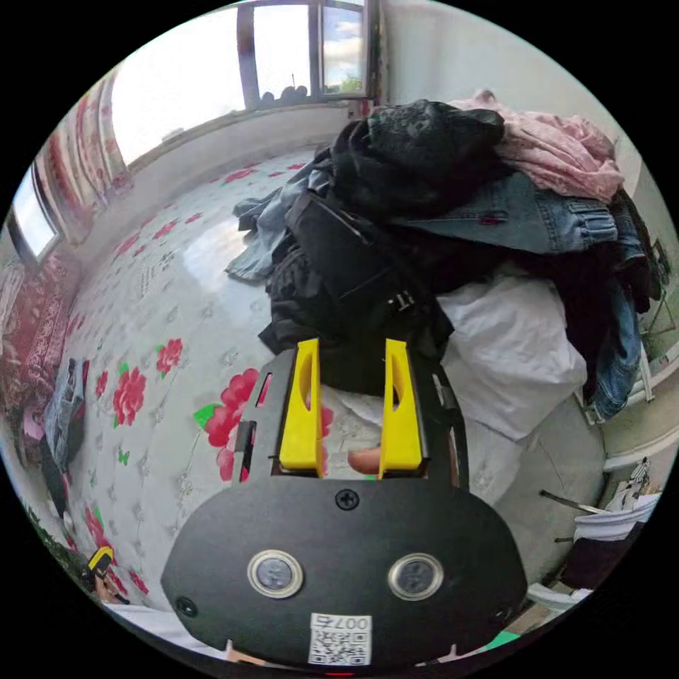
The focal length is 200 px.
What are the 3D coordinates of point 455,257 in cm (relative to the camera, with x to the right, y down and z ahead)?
(13.6, -10.7, 20.1)

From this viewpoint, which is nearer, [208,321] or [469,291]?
[469,291]

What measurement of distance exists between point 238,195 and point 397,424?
3.201ft

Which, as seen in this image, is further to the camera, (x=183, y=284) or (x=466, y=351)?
(x=183, y=284)

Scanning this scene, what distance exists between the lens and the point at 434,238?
20.2 centimetres

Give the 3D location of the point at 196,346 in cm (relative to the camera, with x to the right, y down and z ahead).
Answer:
(-27.5, 0.0, 31.8)

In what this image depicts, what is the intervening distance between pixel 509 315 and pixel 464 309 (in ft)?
0.188

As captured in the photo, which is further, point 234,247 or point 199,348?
point 234,247

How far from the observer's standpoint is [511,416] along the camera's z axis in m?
0.219

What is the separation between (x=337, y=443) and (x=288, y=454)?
0.205 metres

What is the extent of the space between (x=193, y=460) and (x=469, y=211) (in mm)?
492

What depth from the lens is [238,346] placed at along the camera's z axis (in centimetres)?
31.5

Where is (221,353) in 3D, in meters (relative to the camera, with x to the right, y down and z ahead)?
(-0.210, 0.011, 0.310)

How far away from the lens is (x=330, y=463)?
9.22 inches

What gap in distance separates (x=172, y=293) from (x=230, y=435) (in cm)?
40.3

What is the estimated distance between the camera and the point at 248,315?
0.342m

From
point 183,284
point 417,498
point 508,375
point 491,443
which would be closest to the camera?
point 417,498

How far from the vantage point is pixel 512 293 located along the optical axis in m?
0.178

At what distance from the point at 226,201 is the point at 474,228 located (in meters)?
0.887

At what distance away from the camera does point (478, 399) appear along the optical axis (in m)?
0.250

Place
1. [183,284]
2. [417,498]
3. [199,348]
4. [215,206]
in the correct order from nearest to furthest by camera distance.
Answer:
[417,498] < [199,348] < [183,284] < [215,206]

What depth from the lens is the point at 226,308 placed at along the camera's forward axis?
1.160ft

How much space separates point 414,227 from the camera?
201 mm
